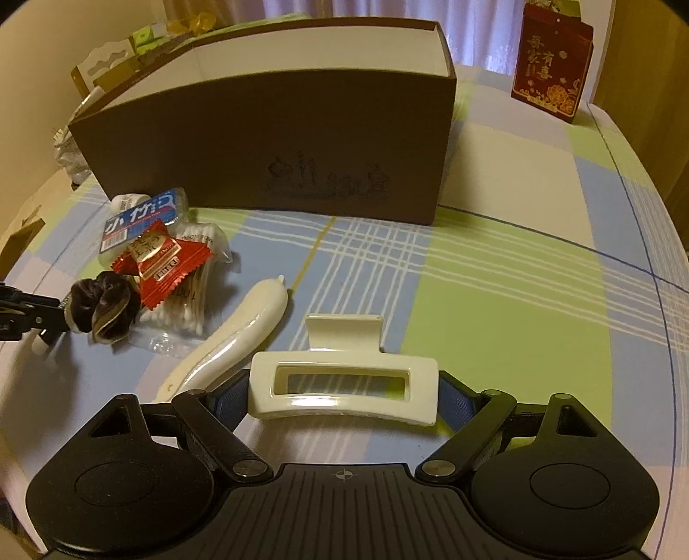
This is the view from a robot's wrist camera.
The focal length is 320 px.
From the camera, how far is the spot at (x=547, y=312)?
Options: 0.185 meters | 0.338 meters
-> 0.185 meters
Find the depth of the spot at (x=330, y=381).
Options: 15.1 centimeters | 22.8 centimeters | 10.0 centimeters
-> 15.1 centimeters
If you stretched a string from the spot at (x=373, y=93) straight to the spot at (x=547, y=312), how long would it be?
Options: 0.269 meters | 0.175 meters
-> 0.175 meters
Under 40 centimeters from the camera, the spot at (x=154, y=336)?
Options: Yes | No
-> Yes
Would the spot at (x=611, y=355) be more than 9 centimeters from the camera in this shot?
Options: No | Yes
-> Yes
